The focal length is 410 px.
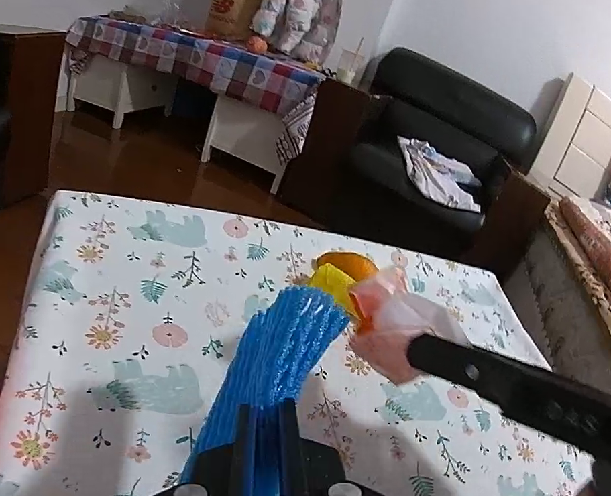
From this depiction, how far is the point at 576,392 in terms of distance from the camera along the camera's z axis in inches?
4.53

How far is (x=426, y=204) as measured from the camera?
1.367m

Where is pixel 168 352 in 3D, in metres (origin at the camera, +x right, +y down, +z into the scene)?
(-0.085, 0.064, 0.240)

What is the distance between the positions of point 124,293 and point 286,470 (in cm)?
22.1

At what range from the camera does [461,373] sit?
172 mm

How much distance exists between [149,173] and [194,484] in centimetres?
159.0

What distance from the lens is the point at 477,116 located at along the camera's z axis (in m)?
1.711

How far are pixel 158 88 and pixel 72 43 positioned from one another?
52.9 cm

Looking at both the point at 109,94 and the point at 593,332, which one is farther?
the point at 109,94

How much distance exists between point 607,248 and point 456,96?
3.489 ft

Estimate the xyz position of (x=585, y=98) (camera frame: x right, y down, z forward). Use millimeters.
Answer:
(1315, -746, 1524)

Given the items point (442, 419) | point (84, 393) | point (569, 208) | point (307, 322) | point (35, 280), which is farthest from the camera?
point (569, 208)

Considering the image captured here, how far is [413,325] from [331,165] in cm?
132.1

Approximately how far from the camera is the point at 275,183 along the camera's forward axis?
1676 millimetres

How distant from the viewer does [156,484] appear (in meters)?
0.166

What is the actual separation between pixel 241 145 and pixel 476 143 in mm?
1032

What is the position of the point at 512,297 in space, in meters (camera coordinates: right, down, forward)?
(0.722, 0.147, 1.301)

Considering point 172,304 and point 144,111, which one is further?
point 144,111

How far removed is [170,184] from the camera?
4.886 feet

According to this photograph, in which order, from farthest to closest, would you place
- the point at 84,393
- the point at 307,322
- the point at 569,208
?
1. the point at 569,208
2. the point at 84,393
3. the point at 307,322

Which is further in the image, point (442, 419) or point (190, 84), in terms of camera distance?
point (190, 84)

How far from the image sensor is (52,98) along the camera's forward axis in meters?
0.969

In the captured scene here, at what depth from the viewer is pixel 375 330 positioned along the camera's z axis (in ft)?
0.694
